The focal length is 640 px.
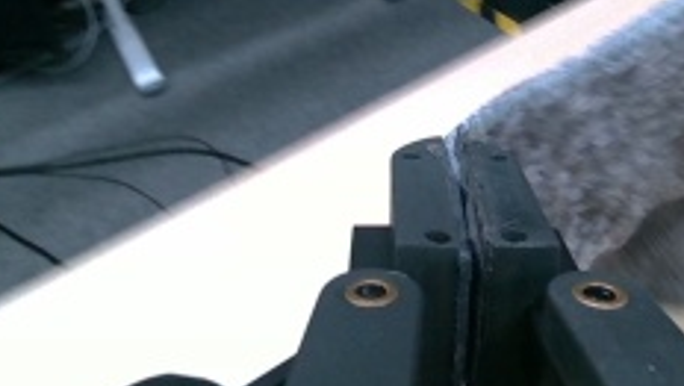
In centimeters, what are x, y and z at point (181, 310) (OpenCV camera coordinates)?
(-9.7, 7.2, 40.6)

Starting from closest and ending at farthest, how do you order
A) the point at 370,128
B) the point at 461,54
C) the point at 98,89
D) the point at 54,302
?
the point at 54,302 < the point at 370,128 < the point at 461,54 < the point at 98,89

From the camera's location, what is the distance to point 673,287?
182 millimetres

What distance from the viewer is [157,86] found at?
1.735 metres

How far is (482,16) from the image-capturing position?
5.854 feet

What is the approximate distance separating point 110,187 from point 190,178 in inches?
7.29

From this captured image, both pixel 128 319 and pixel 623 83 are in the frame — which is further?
pixel 128 319

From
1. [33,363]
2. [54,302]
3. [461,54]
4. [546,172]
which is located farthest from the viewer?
[461,54]

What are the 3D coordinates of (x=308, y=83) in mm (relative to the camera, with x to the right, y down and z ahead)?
(-85, -286, 1677)

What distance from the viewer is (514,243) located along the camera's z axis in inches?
3.23

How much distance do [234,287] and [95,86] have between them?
1.568 metres

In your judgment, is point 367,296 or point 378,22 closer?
point 367,296

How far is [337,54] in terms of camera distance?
1.754 meters

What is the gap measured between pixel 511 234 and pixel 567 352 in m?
0.020

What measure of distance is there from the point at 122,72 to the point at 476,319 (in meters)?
1.910

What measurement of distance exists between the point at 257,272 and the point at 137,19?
1859 mm

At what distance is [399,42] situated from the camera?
5.744 feet

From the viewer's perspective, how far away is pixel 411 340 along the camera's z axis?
0.217ft

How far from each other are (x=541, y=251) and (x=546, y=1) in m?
1.803

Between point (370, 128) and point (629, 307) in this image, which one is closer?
point (629, 307)

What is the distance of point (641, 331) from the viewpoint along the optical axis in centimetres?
6.6

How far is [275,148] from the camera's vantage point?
151.3 cm

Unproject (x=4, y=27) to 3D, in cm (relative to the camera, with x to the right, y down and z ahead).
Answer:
(-87.5, -43.2, 171.7)
